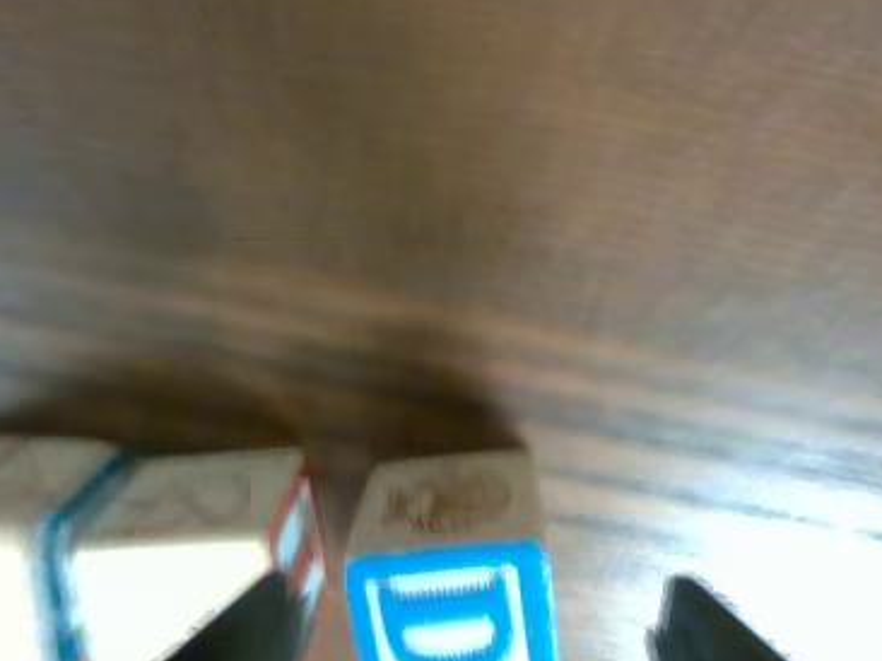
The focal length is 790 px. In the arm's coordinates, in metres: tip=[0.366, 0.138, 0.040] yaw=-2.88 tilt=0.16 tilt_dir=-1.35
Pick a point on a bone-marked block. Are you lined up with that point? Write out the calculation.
Bone-marked block: at (447, 572)
Spot straight below the gripper: (473, 537)
Offset right in the picture ≈ -0.003 m
Offset up in the picture ≈ -0.004 m
Picture right, in the arm's axes = (cos(yaw), sin(yaw)) = (cos(-2.88), sin(-2.88)) = (-0.966, -0.259)
Picture up, in the arm's axes = (-sin(yaw), cos(yaw)) = (0.259, -0.966)
Move = offset right × picture right + offset up × picture up = -0.003 × (-0.966, -0.259) + (-0.004) × (0.259, -0.966) = (0.002, 0.005) m
Goal = tip + move = (0.366, 0.138) + (0.002, 0.005) = (0.368, 0.143) m
Distance to move = √(0.002² + 0.005²) = 0.005 m
Lined up (within 0.02 m)? 0.005 < 0.02, so yes
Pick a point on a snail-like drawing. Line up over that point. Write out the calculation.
Snail-like drawing: at (451, 500)
Spot straight below the gripper: (473, 537)
Offset right in the picture ≈ -0.003 m
Offset up in the picture ≈ 0.000 m
Picture right, in the arm's axes = (cos(yaw), sin(yaw)) = (cos(-2.88), sin(-2.88)) = (-0.966, -0.259)
Picture up, in the arm's axes = (-sin(yaw), cos(yaw)) = (0.259, -0.966)
Move = offset right × picture right + offset up × picture up = -0.003 × (-0.966, -0.259) + 0.000 × (0.259, -0.966) = (0.003, 0.001) m
Goal = tip + move = (0.366, 0.138) + (0.003, 0.001) = (0.369, 0.139) m
Distance to move = √(0.003² + 0.001²) = 0.003 m
Already lined up (within 0.02 m)? 0.003 < 0.02, so yes
